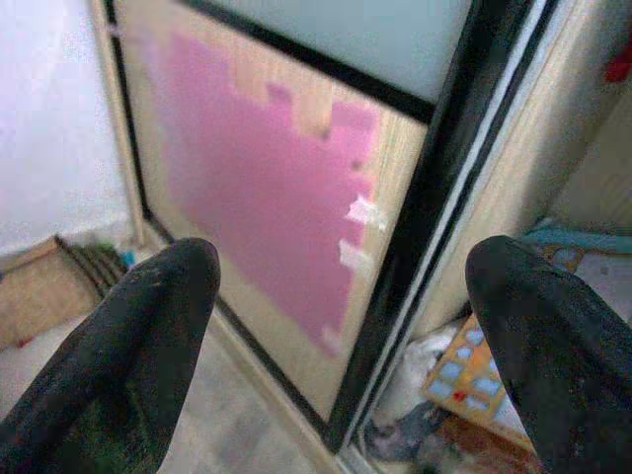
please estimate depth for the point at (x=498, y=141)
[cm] 35.4 cm.
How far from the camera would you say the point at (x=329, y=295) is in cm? 55.7 cm.
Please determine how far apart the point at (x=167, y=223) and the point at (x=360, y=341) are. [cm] 62.9 cm.
